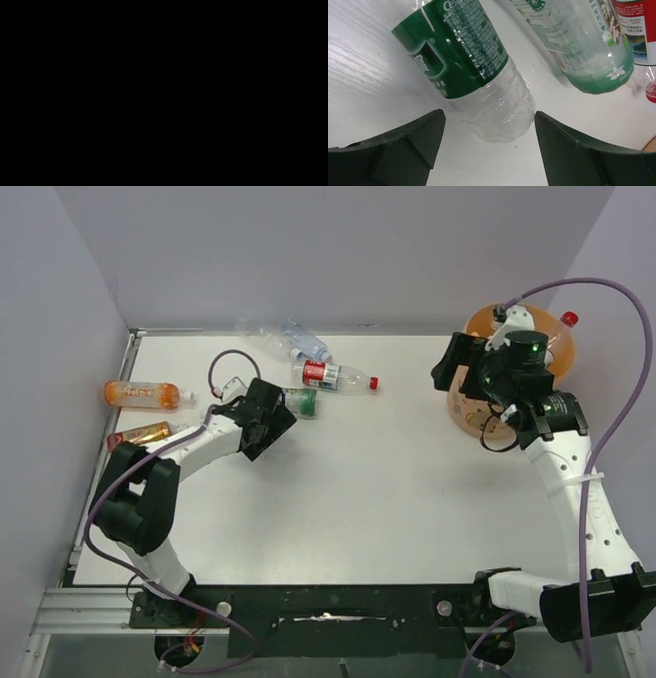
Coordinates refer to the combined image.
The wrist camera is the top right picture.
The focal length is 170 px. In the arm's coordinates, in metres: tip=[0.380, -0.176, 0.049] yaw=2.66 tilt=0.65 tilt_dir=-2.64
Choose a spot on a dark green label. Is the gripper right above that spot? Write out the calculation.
Dark green label: pixel (460, 50)
Spot straight below the gripper: (489, 113)
Offset right in the picture ~ -0.026 m
Offset up in the picture ~ 0.058 m
Picture right, in the arm's axes = (cos(yaw), sin(yaw)) = (cos(2.66), sin(2.66)) = (-0.886, 0.463)
Picture up, in the arm's axes = (-sin(yaw), cos(yaw)) = (-0.463, -0.886)
Move = offset right * picture right + offset up * picture up = -0.026 * (-0.886, 0.463) + 0.058 * (-0.463, -0.886) = (-0.004, -0.063) m
Goal = tip + move = (0.380, -0.176) + (-0.004, -0.063) = (0.376, -0.239) m
Length of the move = sqrt((-0.004)**2 + (-0.063)**2) = 0.063 m
Lined up (within 0.02 m)? 0.063 >= 0.02, so no
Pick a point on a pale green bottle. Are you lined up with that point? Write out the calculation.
Pale green bottle: pixel (579, 46)
Spot straight below the gripper: (489, 113)
Offset right in the picture ~ 0.075 m
Offset up in the picture ~ 0.056 m
Picture right, in the arm's axes = (cos(yaw), sin(yaw)) = (cos(2.66), sin(2.66)) = (-0.886, 0.463)
Picture up, in the arm's axes = (-sin(yaw), cos(yaw)) = (-0.463, -0.886)
Move = offset right * picture right + offset up * picture up = 0.075 * (-0.886, 0.463) + 0.056 * (-0.463, -0.886) = (-0.092, -0.015) m
Goal = tip + move = (0.380, -0.176) + (-0.092, -0.015) = (0.288, -0.191) m
Length of the move = sqrt((-0.092)**2 + (-0.015)**2) = 0.093 m
Lined up (within 0.02 m)? 0.093 >= 0.02, so no
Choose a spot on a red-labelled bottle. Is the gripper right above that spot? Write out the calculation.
Red-labelled bottle: pixel (637, 27)
Spot straight below the gripper: (489, 113)
Offset right in the picture ~ 0.176 m
Offset up in the picture ~ 0.073 m
Picture right, in the arm's axes = (cos(yaw), sin(yaw)) = (cos(2.66), sin(2.66)) = (-0.886, 0.463)
Picture up, in the arm's axes = (-sin(yaw), cos(yaw)) = (-0.463, -0.886)
Move = offset right * picture right + offset up * picture up = 0.176 * (-0.886, 0.463) + 0.073 * (-0.463, -0.886) = (-0.190, 0.017) m
Goal = tip + move = (0.380, -0.176) + (-0.190, 0.017) = (0.190, -0.159) m
Length of the move = sqrt((-0.190)**2 + 0.017**2) = 0.191 m
Lined up (within 0.02 m)? 0.191 >= 0.02, so no
